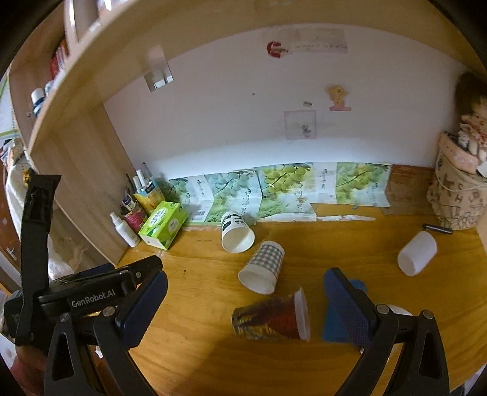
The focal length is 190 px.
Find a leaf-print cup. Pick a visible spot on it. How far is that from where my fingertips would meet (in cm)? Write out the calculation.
Where the fingertips would meet: at (247, 266), depth ≈ 12.9 cm
Leaf-print cup: at (236, 233), depth ≈ 39.7 cm
Forward = object depth − fingertip depth = 39.7 − 12.9 = 26.8 cm
Right of the fingertips ≈ -2.3 cm
Down from the fingertips ≈ 0.3 cm
Straight-line distance = √(forward² + right² + down²) = √(26.8² + (-2.3)² + 0.3²) = 26.9 cm
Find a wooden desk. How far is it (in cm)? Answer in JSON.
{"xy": [197, 350], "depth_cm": 26.8}
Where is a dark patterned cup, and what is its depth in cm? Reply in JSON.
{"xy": [271, 318], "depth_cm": 22.8}
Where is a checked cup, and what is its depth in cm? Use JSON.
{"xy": [262, 267], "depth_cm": 30.1}
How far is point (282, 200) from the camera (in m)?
0.510
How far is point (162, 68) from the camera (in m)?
0.316
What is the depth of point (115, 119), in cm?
43.0
